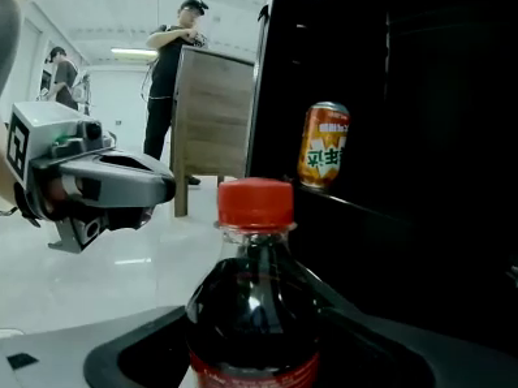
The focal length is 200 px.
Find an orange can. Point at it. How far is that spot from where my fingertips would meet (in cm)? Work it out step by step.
Where the fingertips would meet: at (247, 300), depth ~ 10.7 cm
Orange can: at (323, 147), depth ~ 25.7 cm
Ahead = object depth - fingertip depth = 25.7 - 10.7 = 15.0 cm
Right of the fingertips ~ 9.5 cm
Down from the fingertips ~ -13.5 cm
Distance = sqrt(ahead**2 + right**2 + down**2) = sqrt(15.0**2 + 9.5**2 + (-13.5)**2) = 22.3 cm
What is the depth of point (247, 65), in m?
0.887
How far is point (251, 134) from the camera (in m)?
0.300
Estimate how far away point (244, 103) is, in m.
0.955
